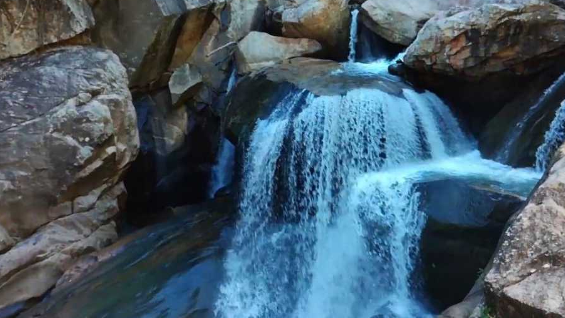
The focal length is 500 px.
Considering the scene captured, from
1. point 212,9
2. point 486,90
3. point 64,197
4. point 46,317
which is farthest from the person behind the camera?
point 212,9

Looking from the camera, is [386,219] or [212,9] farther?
[212,9]

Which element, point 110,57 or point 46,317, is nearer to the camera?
point 46,317

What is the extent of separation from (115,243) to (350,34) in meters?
6.27

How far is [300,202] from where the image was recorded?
6881 mm

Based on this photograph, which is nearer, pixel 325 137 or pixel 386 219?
pixel 386 219

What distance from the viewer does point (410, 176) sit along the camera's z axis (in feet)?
20.5

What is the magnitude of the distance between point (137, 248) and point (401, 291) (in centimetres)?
331

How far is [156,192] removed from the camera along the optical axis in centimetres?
868

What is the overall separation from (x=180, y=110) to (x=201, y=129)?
1.70 feet

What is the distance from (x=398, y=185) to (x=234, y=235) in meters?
2.24

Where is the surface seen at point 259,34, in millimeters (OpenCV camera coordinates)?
(-431, -2409, 9688)

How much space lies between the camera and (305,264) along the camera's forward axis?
6.05 metres

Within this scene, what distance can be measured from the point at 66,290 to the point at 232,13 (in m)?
5.97

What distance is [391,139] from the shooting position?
7.07m

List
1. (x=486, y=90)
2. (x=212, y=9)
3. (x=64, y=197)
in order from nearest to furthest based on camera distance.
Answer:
(x=64, y=197), (x=486, y=90), (x=212, y=9)

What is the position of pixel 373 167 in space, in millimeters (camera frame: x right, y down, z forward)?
(1262, 117, 6867)

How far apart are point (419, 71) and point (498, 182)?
2709 millimetres

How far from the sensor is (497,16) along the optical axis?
6965 millimetres

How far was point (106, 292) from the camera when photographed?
561 centimetres

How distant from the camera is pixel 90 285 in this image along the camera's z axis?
5809 millimetres

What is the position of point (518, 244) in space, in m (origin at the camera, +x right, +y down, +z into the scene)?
(1.54, 0.56, 3.19)

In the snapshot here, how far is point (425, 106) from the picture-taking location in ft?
24.9
